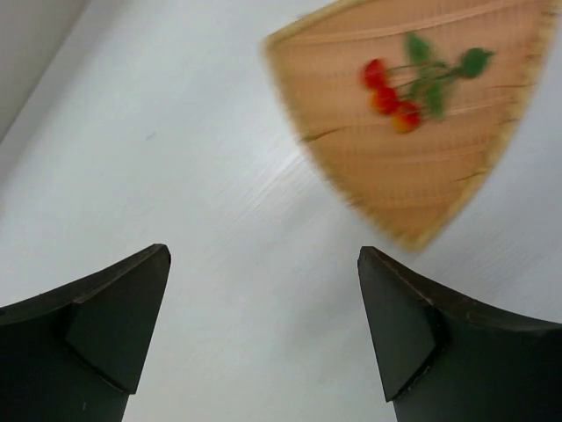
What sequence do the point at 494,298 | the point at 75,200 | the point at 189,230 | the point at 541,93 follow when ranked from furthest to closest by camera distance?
1. the point at 75,200
2. the point at 189,230
3. the point at 494,298
4. the point at 541,93

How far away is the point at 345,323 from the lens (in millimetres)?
353

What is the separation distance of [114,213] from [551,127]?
450 mm

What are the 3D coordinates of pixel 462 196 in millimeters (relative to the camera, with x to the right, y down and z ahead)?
(150, -14, 273)

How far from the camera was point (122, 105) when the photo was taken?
395 millimetres

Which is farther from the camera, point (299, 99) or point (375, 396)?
point (375, 396)

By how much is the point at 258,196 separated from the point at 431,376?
0.968ft

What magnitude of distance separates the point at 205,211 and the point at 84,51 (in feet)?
0.79

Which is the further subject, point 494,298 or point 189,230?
point 189,230

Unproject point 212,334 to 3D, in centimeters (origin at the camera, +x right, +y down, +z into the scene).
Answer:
(-7.0, 13.7, 39.4)

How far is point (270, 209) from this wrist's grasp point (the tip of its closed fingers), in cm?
21.4

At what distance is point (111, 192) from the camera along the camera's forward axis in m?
0.41

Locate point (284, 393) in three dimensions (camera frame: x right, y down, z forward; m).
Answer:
(0.011, 0.197, 0.378)

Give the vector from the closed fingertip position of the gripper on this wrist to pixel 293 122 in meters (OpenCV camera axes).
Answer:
(0.023, -0.100, 0.165)

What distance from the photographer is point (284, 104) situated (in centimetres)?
31.4

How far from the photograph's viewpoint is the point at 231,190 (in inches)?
14.61

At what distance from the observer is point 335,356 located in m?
0.36

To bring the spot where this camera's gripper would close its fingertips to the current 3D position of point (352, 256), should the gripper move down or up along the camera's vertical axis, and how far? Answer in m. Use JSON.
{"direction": "down", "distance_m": 0.025}

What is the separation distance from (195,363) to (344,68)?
0.36 meters

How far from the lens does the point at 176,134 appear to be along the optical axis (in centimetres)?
38.1

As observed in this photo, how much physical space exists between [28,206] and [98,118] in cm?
15.9

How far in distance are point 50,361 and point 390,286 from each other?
0.299 feet

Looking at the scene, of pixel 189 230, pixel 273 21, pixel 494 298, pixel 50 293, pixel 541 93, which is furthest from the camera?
pixel 189 230

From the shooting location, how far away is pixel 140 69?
384 millimetres

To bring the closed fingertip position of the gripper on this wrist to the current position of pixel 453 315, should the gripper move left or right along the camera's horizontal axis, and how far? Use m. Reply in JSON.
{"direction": "right", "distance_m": 0.044}

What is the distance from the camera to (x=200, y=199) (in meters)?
0.38
